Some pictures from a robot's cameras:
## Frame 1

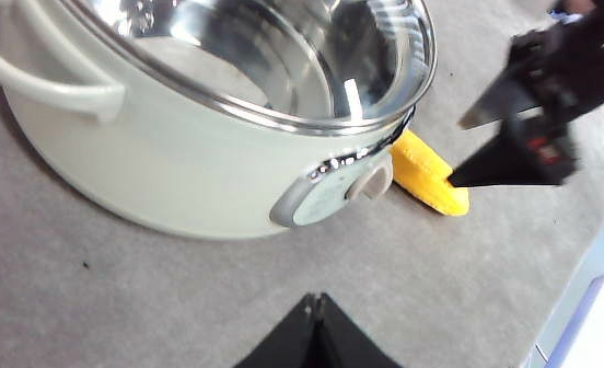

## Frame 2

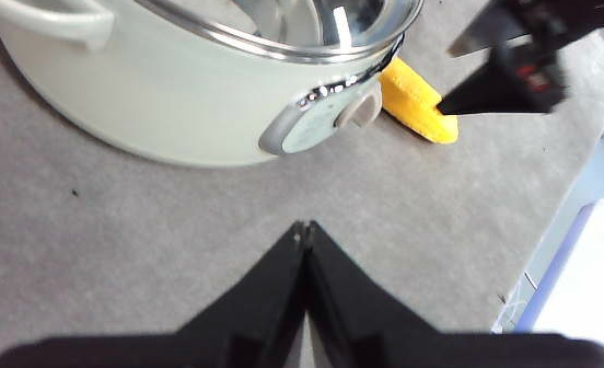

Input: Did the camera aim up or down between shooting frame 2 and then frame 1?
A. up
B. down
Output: A.
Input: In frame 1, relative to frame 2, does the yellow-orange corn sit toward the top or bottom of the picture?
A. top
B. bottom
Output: B.
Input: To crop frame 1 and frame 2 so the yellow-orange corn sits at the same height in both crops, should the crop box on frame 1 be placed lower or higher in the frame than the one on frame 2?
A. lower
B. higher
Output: A.
